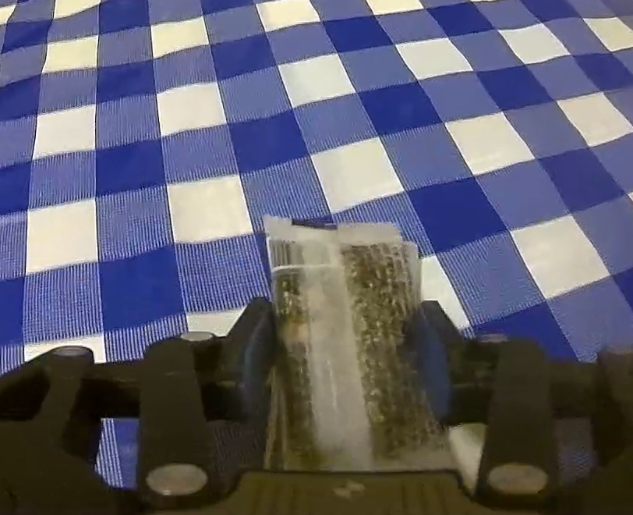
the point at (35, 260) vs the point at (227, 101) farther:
the point at (227, 101)
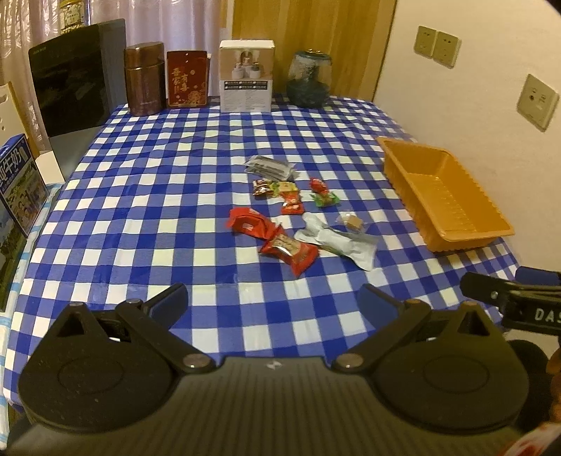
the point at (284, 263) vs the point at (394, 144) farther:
the point at (394, 144)
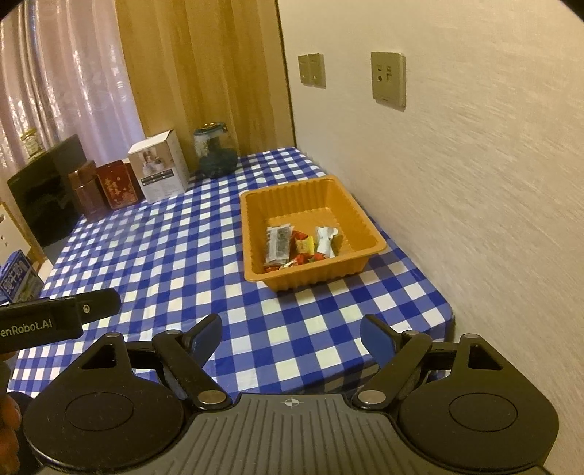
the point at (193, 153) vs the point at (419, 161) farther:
the point at (193, 153)
